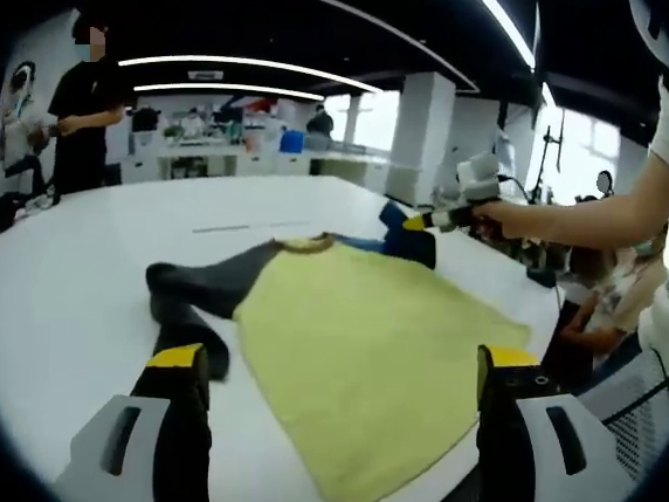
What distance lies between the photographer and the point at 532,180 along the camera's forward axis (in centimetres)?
329.1

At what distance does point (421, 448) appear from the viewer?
15.4 centimetres

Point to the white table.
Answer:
(50, 308)

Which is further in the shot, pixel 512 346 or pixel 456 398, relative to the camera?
pixel 512 346

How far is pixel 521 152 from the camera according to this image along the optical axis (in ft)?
11.113

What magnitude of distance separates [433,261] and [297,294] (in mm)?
277

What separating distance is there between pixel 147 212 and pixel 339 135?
19.537 ft

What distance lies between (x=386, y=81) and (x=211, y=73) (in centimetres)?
428.6

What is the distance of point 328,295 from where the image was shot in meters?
0.347

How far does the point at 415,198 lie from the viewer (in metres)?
4.114

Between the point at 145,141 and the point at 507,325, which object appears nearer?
the point at 507,325

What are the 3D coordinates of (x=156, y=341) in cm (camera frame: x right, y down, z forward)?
(-19.9, 10.2, 21.1)

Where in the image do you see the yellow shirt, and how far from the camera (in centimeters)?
[367,372], 23.5 centimeters

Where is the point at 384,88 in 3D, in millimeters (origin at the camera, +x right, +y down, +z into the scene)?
(1116, -3708, 4722)

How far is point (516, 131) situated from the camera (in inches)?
132.35

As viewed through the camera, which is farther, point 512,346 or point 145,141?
point 145,141

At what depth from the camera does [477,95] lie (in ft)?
12.401

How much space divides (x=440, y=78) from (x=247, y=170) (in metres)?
3.870

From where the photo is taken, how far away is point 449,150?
15.120ft
